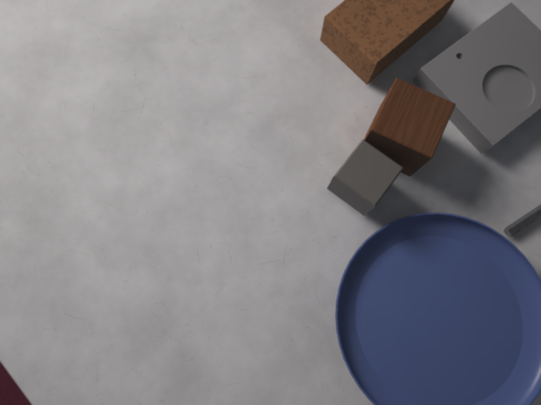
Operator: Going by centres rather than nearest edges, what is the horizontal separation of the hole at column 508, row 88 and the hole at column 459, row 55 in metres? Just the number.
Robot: 0.053
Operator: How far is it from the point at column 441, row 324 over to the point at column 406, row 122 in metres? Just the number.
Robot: 0.170
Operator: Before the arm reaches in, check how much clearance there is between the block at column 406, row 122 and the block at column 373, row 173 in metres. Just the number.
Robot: 0.005
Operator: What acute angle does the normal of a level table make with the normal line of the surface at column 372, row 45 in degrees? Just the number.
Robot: 0
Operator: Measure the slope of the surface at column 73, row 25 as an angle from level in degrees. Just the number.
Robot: 0
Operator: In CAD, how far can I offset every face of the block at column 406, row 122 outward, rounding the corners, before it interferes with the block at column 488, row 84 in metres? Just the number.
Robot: 0.020
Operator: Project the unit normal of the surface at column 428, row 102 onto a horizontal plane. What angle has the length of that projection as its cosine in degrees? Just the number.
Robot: 90
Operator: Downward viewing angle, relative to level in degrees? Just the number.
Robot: 77
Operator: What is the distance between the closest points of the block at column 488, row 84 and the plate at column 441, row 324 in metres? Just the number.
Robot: 0.068
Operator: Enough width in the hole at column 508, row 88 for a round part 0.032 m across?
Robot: yes
